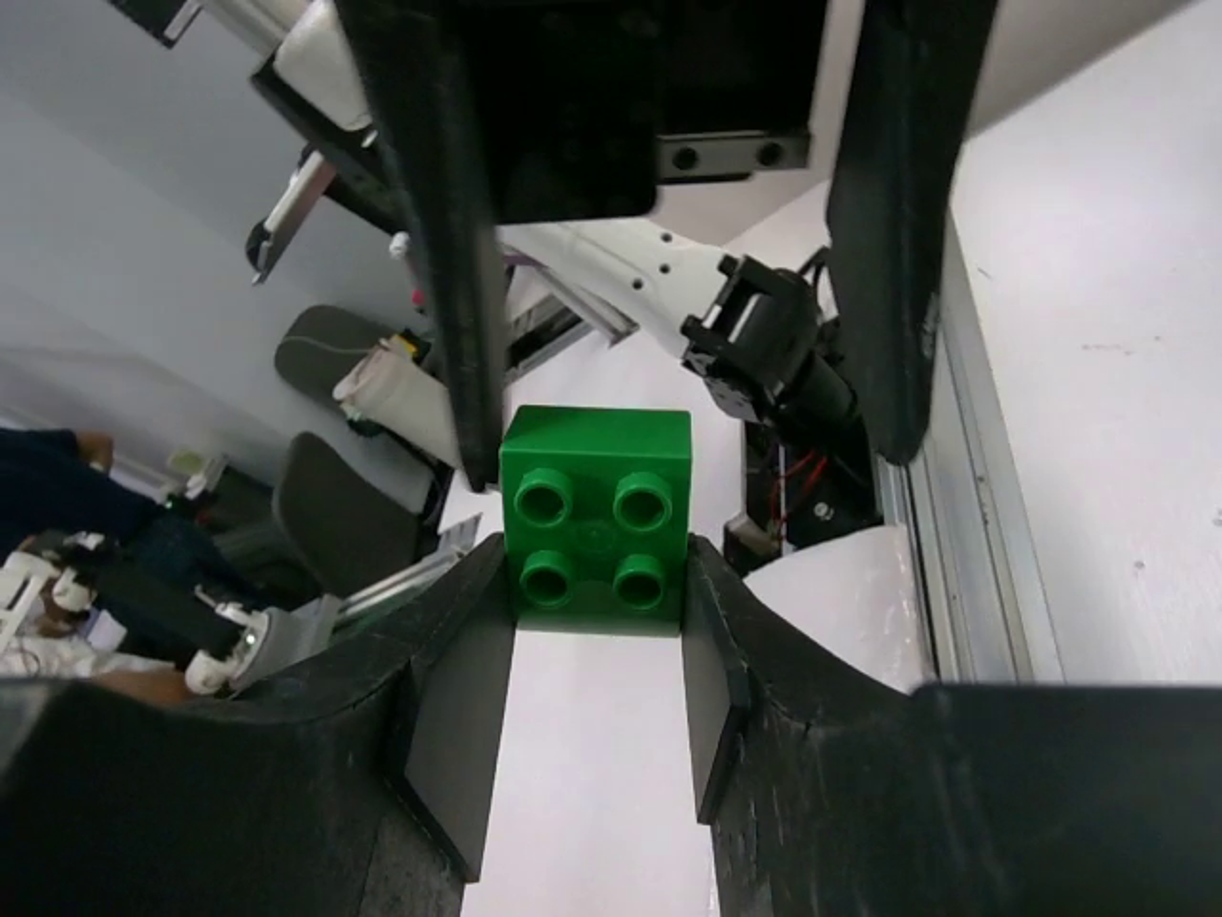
Q1. I'm curious how wide the small green plastic brick at (x=596, y=482) is.
A. 1.8 cm B. 3.1 cm
A1. B.

Q2. the depth at the small green plastic brick at (x=596, y=482)?
A. 12.3 cm B. 6.1 cm
A2. A.

